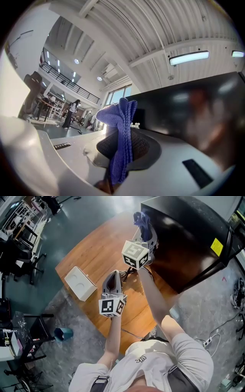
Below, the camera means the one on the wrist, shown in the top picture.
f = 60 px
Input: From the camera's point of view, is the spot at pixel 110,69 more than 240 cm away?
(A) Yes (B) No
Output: A
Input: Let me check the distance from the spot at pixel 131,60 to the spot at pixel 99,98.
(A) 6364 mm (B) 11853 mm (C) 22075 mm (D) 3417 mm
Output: A
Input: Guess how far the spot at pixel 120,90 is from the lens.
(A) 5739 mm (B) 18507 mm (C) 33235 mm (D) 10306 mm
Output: A
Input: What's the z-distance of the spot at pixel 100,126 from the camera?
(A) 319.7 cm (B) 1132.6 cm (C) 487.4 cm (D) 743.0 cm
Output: C
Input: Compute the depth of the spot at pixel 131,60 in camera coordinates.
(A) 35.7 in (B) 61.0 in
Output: B
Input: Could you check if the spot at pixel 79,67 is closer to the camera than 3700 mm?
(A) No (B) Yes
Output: A
